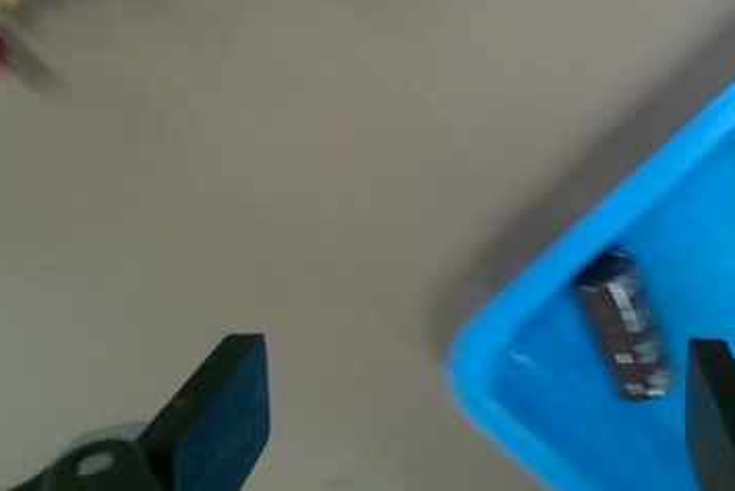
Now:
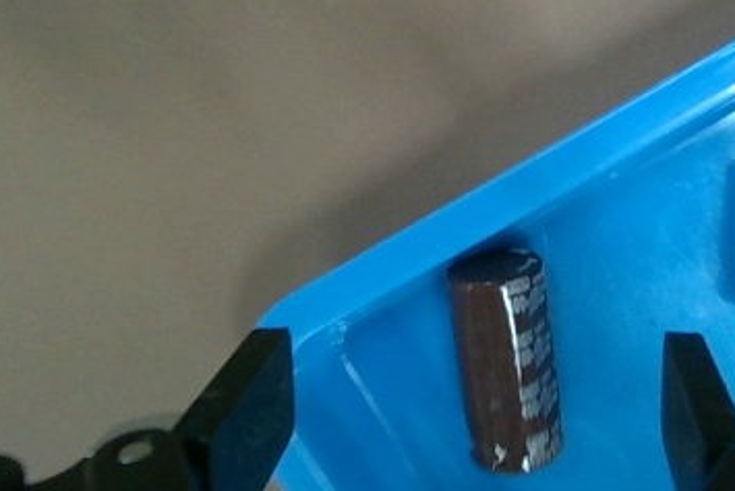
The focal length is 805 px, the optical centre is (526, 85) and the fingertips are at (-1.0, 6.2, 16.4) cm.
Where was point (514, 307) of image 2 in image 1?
[620, 296]
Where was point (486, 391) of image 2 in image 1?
[614, 352]
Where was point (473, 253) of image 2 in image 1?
[585, 265]
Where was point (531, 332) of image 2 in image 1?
[635, 309]
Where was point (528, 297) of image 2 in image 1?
[627, 288]
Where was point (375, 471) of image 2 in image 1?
[552, 418]
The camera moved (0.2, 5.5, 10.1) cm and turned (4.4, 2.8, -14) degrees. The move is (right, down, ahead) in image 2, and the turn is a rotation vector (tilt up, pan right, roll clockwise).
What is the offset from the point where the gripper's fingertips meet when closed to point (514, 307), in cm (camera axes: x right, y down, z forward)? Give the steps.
Same point in image 1: (620, 296)
Lens distortion: small
Without the rotation = (620, 296) rotated by (-4.4, -2.8, 14) degrees = (520, 374)
Disparity in y = 374 − 307 = 67 px
Pixels from centre = 374 − 85 = 289 px
Depth = (focal length × move down − pixels from centre × move ahead) ÷ disparity = (805 × 5.5 − 289 × 10.1) ÷ 67 = (4427.5 − 2918.9) ÷ 67 = 1508.6 ÷ 67 = 22.5 cm
Right of the camera = (x − centre x) × depth ÷ focal length = (514 − 526) × 22.5 ÷ 805 = -0.3 cm
Down from the camera = (y − centre y) × depth ÷ focal length = (307 − 85) × 22.5 ÷ 805 = 6.2 cm
From the fingertips = (right, down, depth) − fingertips = (-0.3, 6.2, 22.5) − (-1.0, 6.2, 16.4) = (0.7, 0.0, 6.1) cm
Between the fingers? no
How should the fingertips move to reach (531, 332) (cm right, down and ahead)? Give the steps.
Same point in image 1: (635, 309)
Lens distortion: small
Without the rotation = (635, 309) rotated by (-4.4, -2.8, 14) degrees = (532, 391)
Disparity in y = 391 − 332 = 59 px
Pixels from centre = 391 − 85 = 306 px
Depth = (focal length × move down − pixels from centre × move ahead) ÷ disparity = (805 × 5.5 − 306 × 10.1) ÷ 59 = (4427.5 − 3090.6) ÷ 59 = 1336.9 ÷ 59 = 22.7 cm
Right of the camera = (x − centre x) × depth ÷ focal length = (531 − 526) × 22.7 ÷ 805 = 0.1 cm
Down from the camera = (y − centre y) × depth ÷ focal length = (332 − 85) × 22.7 ÷ 805 = 7.0 cm
From the fingertips = (right, down, depth) − fingertips = (0.1, 7.0, 22.7) − (-1.0, 6.2, 16.4) = (1.1, 0.8, 6.3) cm
Between the fingers? no
